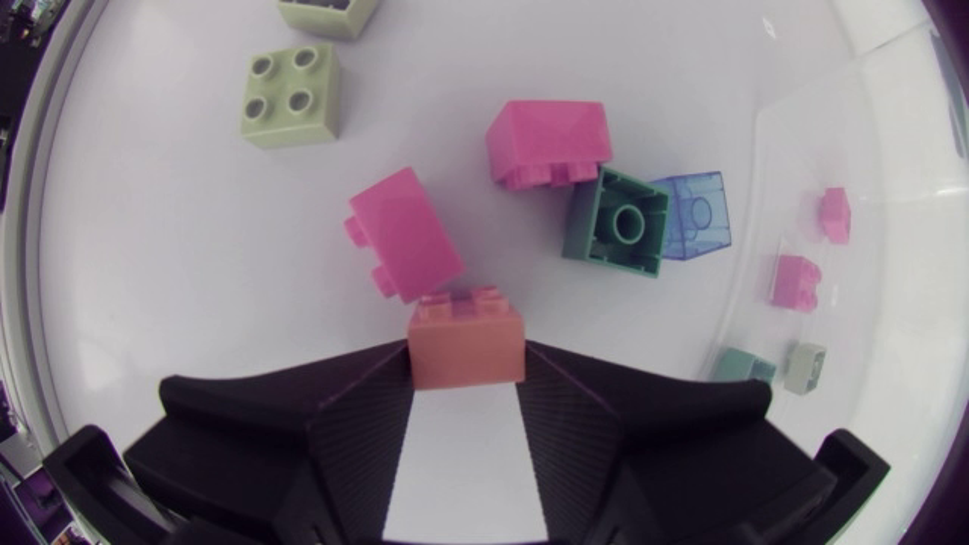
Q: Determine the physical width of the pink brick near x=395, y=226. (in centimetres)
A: 1.8
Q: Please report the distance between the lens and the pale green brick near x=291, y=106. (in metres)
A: 0.089
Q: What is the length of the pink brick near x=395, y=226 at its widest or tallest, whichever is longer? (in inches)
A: 1.2
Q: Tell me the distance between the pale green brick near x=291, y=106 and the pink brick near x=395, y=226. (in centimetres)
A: 5.3
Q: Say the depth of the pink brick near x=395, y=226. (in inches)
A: 3.4
